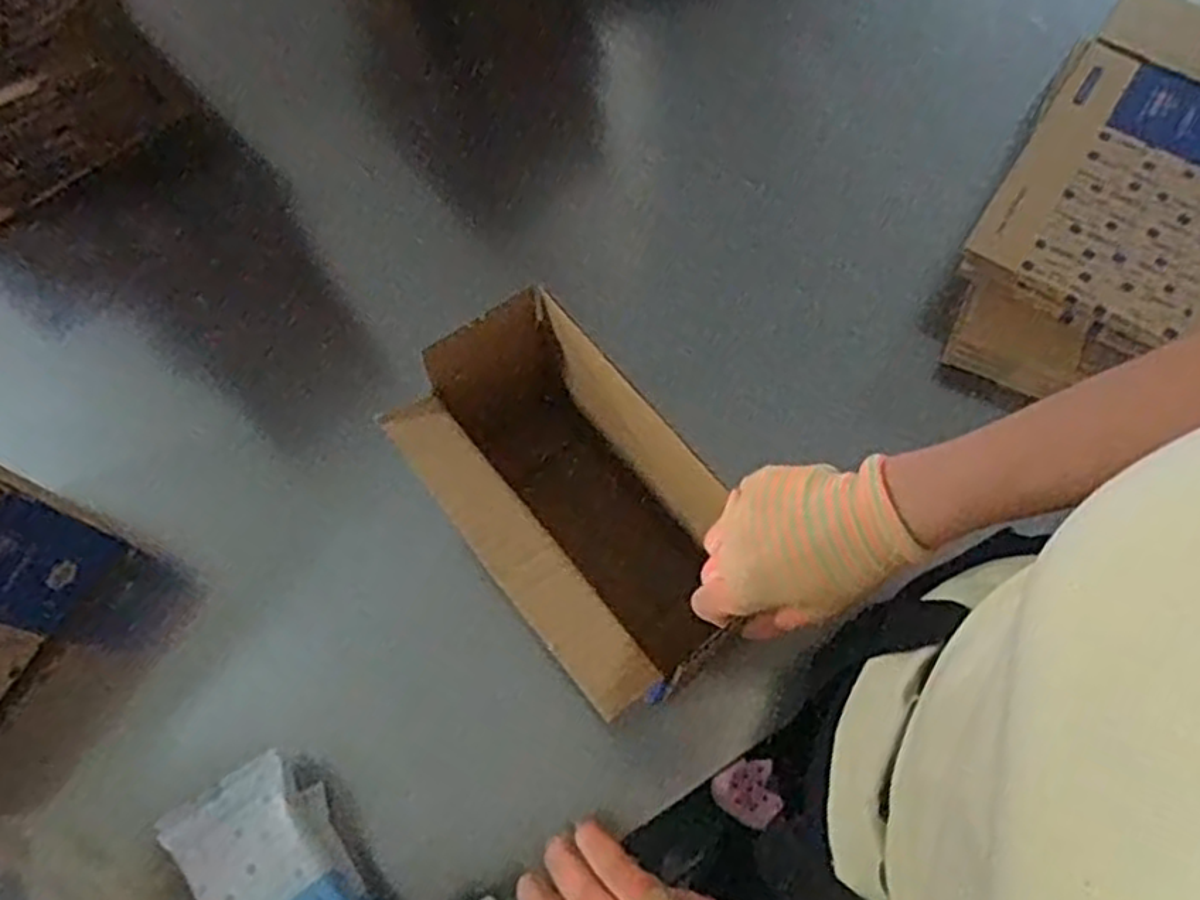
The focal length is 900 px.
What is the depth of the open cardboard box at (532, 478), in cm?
56.6
